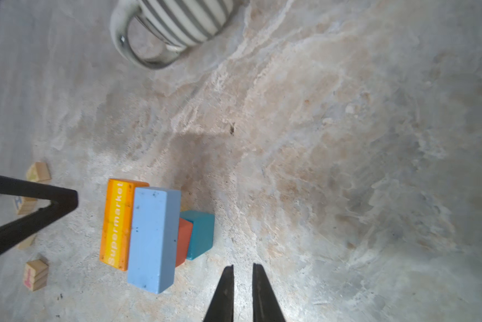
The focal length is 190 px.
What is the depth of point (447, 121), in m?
0.11
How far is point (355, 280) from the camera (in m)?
0.13
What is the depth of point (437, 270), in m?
0.11
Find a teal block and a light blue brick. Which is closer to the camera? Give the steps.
Teal block: at (201, 242), depth ~ 15.5 cm
Light blue brick: at (156, 202), depth ~ 12.0 cm
Compare the depths: 12.0 < 15.5
Closer to the camera: light blue brick
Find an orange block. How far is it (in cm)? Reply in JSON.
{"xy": [184, 225], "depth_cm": 13.8}
